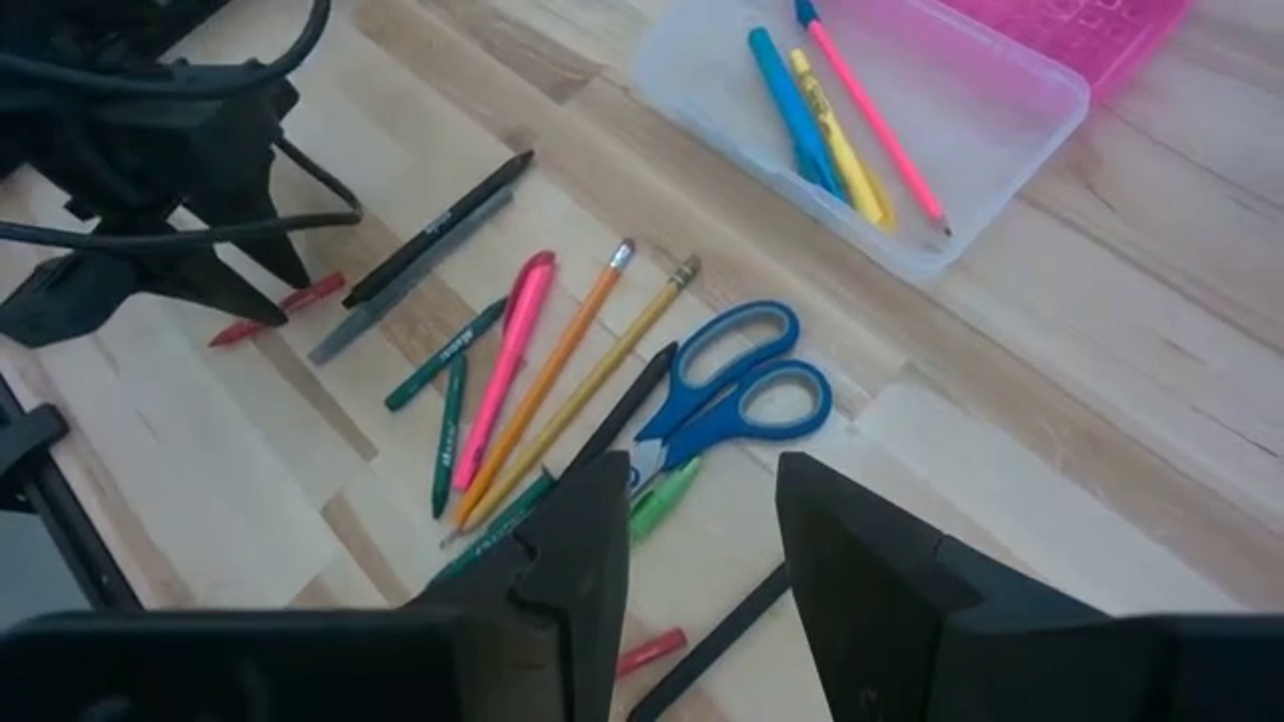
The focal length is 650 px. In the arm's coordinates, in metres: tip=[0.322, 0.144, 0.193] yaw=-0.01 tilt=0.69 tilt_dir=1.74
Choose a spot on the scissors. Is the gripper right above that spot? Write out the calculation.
Scissors: at (733, 392)
Going straight down, the gripper lands at: (729, 545)
Offset right in the picture ≈ 0.005 m
Offset up in the picture ≈ 0.074 m
Picture right, in the arm's axes = (cos(yaw), sin(yaw)) = (cos(-0.01), sin(-0.01)) = (1.000, -0.010)
Picture up, in the arm's axes = (-sin(yaw), cos(yaw)) = (0.010, 1.000)
Move = offset right × picture right + offset up × picture up = 0.005 × (1.000, -0.010) + 0.074 × (0.010, 1.000) = (0.006, 0.074) m
Goal = tip + move = (0.322, 0.144) + (0.006, 0.074) = (0.328, 0.218) m
Length of the move = √(0.006² + 0.074²) = 0.074 m
Lined up (within 0.02 m)? 0.074 ≥ 0.02, so no
